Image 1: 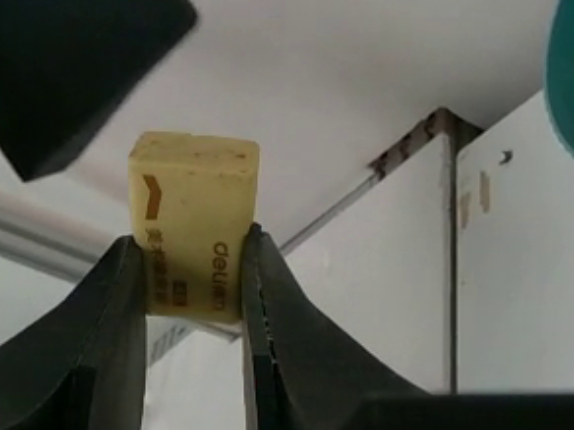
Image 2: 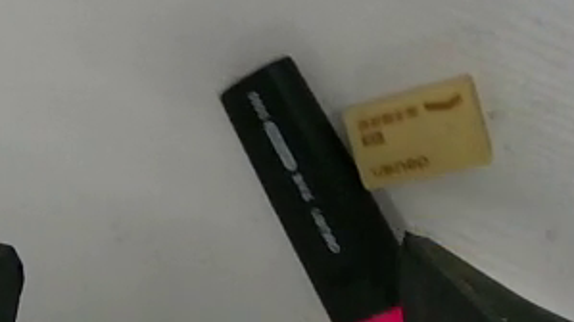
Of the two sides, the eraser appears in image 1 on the left.
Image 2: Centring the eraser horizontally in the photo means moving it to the left.
